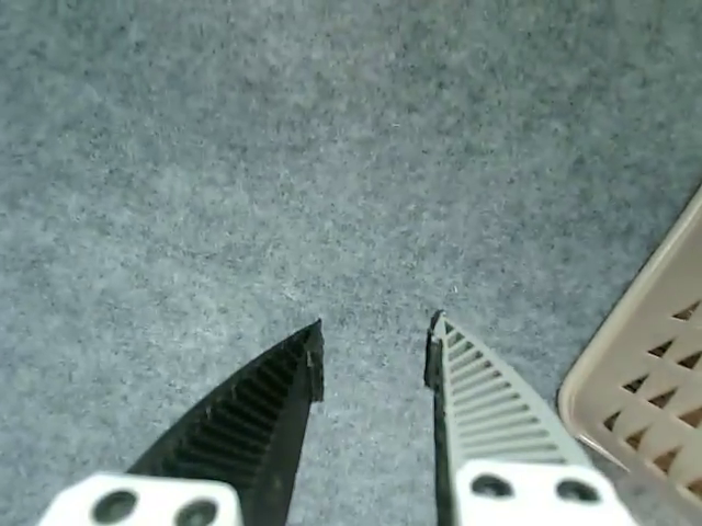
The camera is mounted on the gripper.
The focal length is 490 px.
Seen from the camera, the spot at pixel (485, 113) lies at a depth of 8 inches.
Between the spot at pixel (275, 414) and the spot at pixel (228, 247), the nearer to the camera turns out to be the spot at pixel (275, 414).
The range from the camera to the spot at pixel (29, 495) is 8 inches.
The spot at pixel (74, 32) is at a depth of 8 inches.
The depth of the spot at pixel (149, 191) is 8 inches.
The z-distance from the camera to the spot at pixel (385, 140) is 8 inches.
